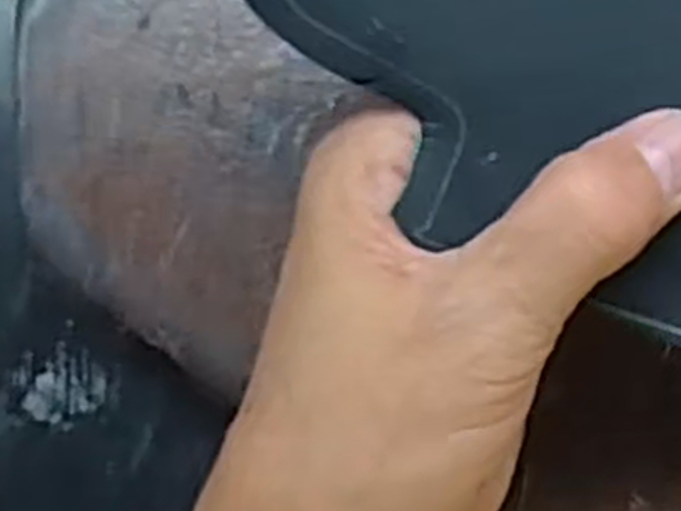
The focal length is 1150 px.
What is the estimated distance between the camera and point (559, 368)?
10.91 inches

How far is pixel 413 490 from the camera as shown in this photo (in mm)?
204

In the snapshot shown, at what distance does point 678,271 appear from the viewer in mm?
209

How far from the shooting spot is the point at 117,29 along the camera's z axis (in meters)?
0.299

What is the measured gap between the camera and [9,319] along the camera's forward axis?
0.318 metres

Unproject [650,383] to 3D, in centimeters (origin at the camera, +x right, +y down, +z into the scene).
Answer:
(7.6, 3.2, 27.6)

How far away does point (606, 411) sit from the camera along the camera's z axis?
27.7 centimetres

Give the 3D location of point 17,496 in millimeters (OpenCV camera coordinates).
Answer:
(-77, 59, 314)

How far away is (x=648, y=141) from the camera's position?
0.655 feet

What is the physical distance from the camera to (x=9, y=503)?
1.032 ft

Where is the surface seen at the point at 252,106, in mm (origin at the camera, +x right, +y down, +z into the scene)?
(-20, -37, 295)

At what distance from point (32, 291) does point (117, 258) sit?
0.034 meters

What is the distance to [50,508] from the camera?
31.2cm
